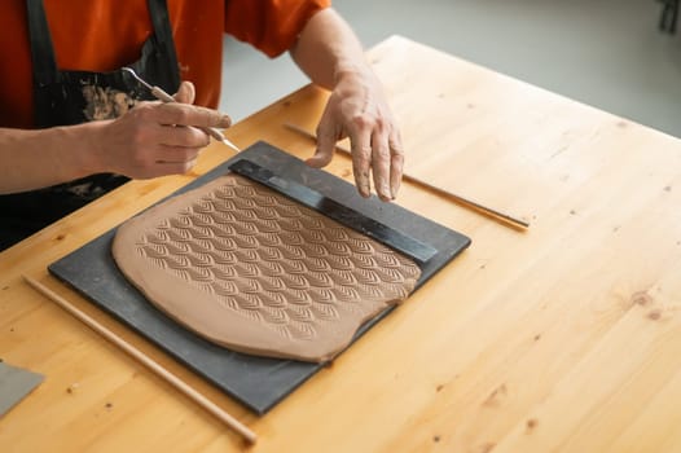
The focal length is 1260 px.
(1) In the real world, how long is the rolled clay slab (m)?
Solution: About 0.36 m.
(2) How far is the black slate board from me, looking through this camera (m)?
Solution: About 1.44 m.
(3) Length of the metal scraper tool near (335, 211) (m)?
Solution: About 0.29 m.
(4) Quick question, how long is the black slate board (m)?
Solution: About 0.43 m.
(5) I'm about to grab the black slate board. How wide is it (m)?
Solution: About 0.28 m.
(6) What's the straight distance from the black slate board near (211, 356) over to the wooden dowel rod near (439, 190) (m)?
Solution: About 0.45 m.
